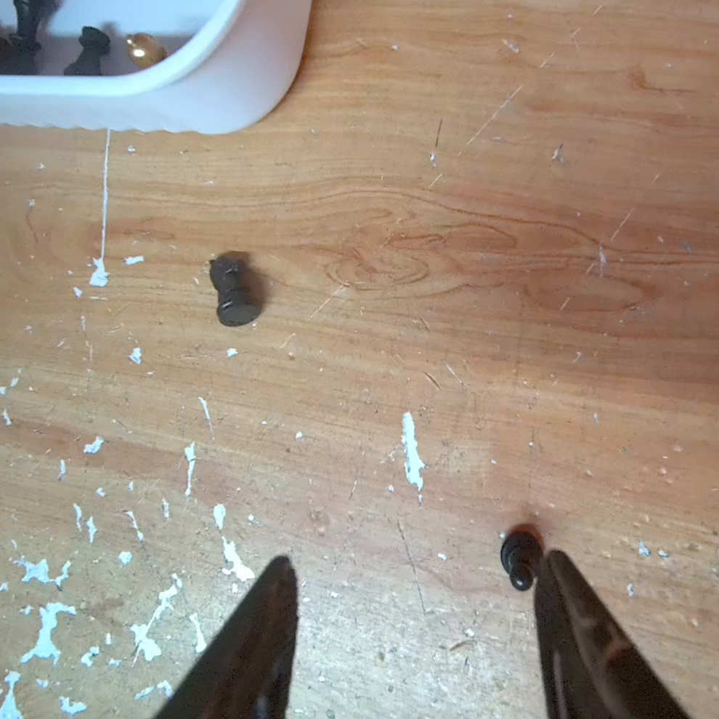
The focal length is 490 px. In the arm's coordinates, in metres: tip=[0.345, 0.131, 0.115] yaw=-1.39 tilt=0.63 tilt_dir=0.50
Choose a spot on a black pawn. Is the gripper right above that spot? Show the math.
Black pawn: at (519, 558)
Spot straight below the gripper: (479, 476)
Error right in the image ≈ 0.016 m
Error up in the image ≈ -0.024 m
Image right, in the arm's axes = (cos(yaw), sin(yaw)) = (cos(-1.39), sin(-1.39)) = (0.180, -0.984)
Image up, in the arm's axes = (-sin(yaw), cos(yaw)) = (0.984, 0.180)
Move = error right × image right + error up × image up = 0.016 × (0.180, -0.984) + (-0.024) × (0.984, 0.180) = (-0.021, -0.020) m
Goal = tip + move = (0.345, 0.131) + (-0.021, -0.020) = (0.324, 0.111) m
Length of the move = √((-0.021)² + (-0.020)²) = 0.029 m
Lined up (within 0.02 m)? 0.029 ≥ 0.02, so no
